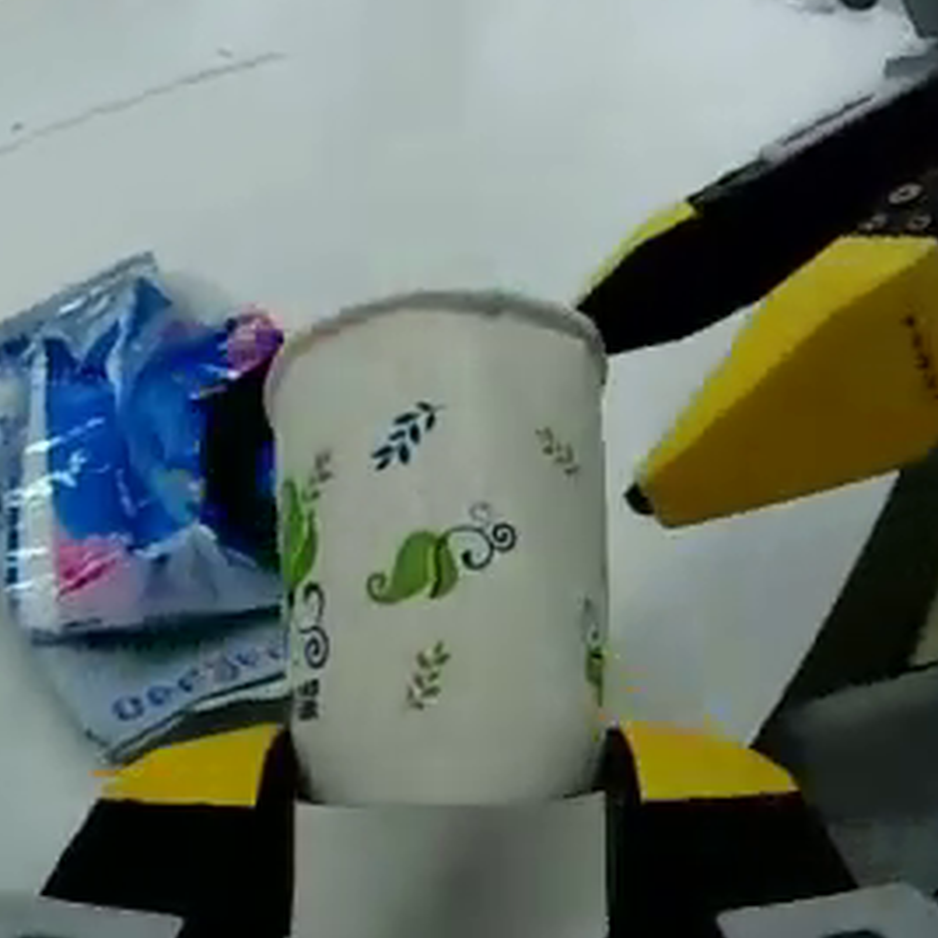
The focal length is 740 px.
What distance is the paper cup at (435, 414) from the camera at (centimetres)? It's roughly 11.0 cm from the lens.
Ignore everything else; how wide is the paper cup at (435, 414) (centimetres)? Around 5.1 cm across.
